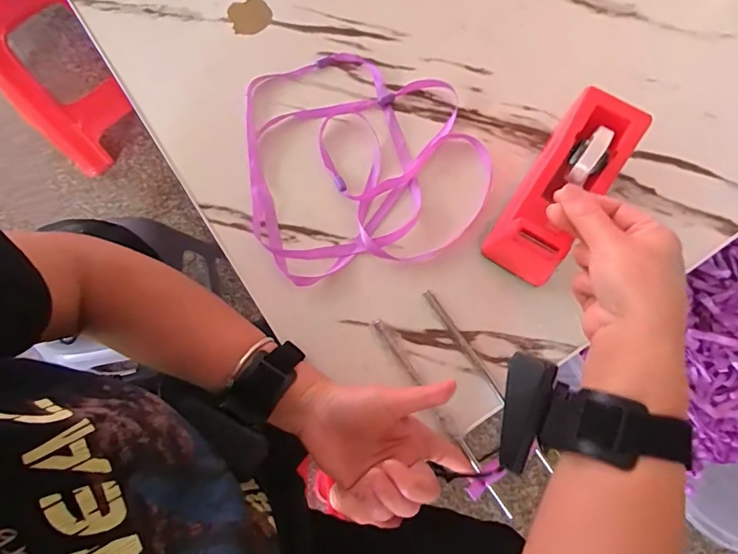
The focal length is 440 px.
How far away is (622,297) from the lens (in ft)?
0.815

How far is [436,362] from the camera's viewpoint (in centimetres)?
37.2

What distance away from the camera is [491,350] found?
0.376 meters

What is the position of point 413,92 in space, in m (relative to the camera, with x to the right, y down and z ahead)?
(0.044, -0.180, 0.430)

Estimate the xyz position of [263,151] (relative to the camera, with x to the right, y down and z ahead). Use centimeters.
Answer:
(-10.0, -11.9, 41.7)

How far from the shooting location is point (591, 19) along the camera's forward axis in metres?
0.452

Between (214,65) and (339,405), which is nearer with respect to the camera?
(339,405)

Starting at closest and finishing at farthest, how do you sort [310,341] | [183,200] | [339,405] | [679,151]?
1. [339,405]
2. [310,341]
3. [679,151]
4. [183,200]

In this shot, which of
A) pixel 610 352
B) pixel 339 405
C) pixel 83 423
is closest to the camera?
pixel 83 423

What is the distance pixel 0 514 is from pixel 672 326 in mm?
325

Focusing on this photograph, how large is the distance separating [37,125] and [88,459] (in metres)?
1.159

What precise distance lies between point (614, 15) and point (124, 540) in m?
0.593

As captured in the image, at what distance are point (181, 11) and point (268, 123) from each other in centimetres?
16.4

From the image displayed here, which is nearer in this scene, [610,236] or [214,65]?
[610,236]

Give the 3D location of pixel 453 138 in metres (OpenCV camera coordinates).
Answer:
(0.079, -0.131, 0.415)

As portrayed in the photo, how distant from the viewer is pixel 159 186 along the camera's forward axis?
120.3cm

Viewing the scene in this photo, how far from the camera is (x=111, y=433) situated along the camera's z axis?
0.726 ft

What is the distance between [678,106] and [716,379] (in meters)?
0.375

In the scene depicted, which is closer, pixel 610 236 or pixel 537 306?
pixel 610 236

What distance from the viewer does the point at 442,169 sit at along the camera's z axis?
0.409m

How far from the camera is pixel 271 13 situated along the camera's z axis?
0.455 m

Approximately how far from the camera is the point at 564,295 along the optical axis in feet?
1.253

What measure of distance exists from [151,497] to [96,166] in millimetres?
1225
